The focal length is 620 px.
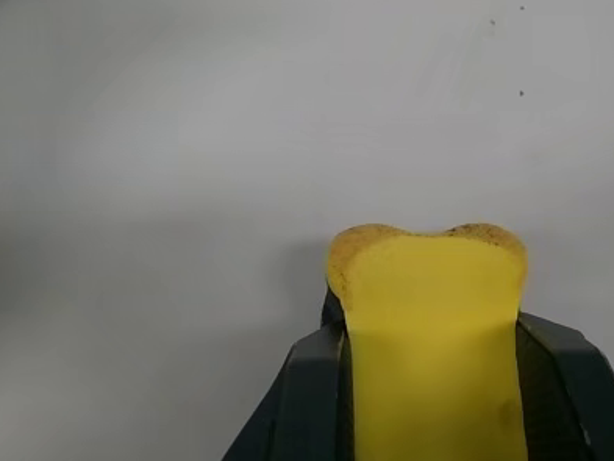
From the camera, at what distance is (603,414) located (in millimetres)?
63

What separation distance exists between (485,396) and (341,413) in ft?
0.090

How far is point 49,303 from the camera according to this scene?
114 mm

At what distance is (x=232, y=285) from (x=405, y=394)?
43mm

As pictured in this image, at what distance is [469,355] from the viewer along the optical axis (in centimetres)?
9.0

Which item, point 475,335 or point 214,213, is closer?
point 475,335

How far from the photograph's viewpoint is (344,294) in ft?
0.313

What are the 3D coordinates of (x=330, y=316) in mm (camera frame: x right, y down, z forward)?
(4, 14, 100)

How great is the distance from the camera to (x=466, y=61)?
0.475 feet

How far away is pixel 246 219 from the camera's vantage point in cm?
12.4

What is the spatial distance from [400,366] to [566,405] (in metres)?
0.027

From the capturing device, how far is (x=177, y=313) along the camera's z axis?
113 mm

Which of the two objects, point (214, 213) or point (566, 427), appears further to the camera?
point (214, 213)

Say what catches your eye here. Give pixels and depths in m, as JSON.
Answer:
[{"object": "eraser", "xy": [430, 378], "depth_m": 0.088}]

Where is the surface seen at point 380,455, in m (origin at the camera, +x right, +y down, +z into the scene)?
(0.010, 0.031, 0.082)

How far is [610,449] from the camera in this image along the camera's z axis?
60mm

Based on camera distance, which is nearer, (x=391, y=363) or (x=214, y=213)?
(x=391, y=363)
